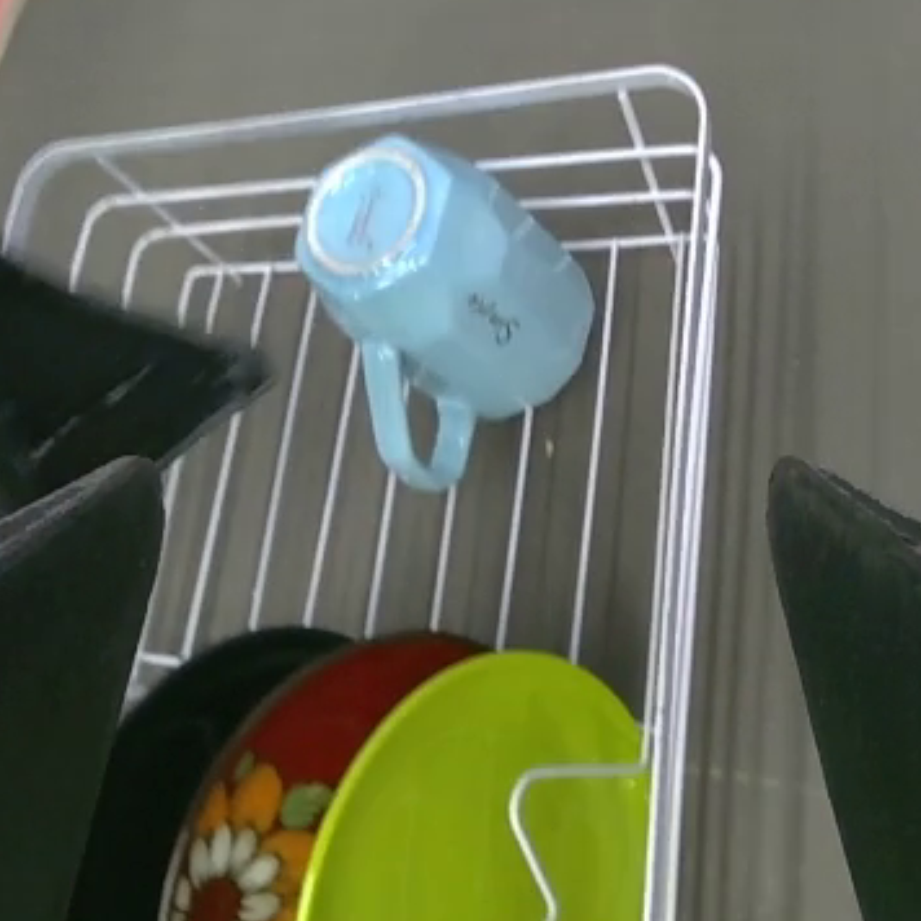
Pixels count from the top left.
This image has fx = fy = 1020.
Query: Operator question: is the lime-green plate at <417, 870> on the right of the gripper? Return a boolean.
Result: False
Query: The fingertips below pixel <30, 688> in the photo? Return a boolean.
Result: False.
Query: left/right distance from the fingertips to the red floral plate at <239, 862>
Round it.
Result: 7 centimeters to the left.
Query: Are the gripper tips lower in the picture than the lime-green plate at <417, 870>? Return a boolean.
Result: False.
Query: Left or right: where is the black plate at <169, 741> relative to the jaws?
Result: Left.
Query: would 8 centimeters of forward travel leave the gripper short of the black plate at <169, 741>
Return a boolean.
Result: False
